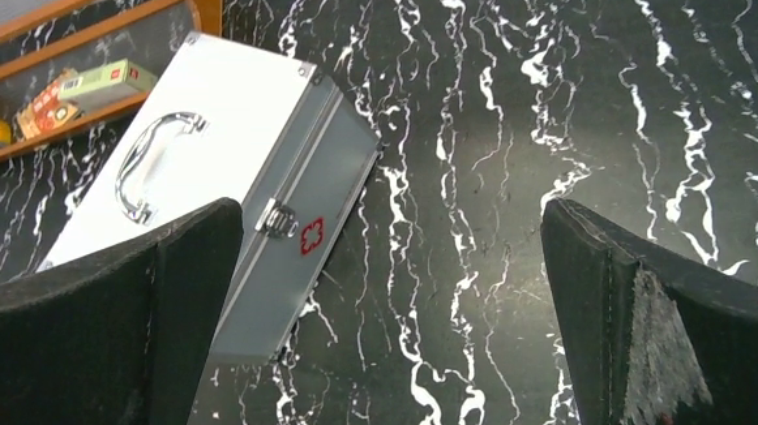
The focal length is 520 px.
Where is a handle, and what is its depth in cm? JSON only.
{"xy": [137, 210], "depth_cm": 41.1}
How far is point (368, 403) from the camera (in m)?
0.459
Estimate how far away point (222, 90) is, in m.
0.439
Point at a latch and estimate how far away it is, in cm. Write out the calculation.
Position in the image: (277, 222)
Edges: (270, 237), (288, 206)
Size in pixels = √((288 - 270)² + (237 - 206)²) = 36 px
Physical size ≈ 2.9 cm
Depth = focal length × physical size / size in pixels = 520 × 2.9 / 36 = 41.9 cm
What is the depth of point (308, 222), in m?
0.475
